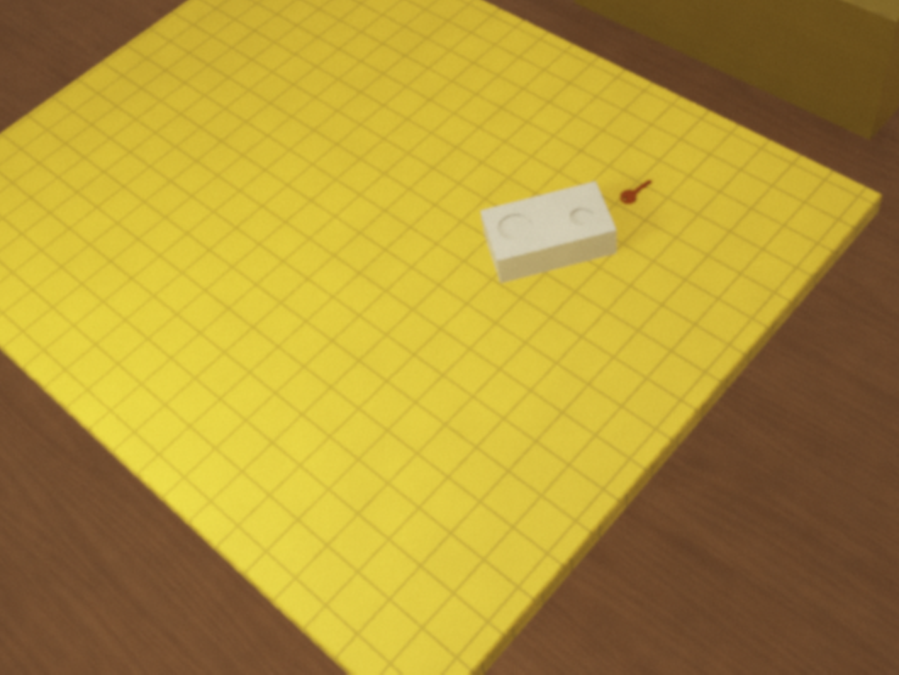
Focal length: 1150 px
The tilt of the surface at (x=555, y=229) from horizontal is 0 deg.
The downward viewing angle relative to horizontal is 55 deg.
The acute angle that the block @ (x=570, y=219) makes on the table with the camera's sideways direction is 13 deg.
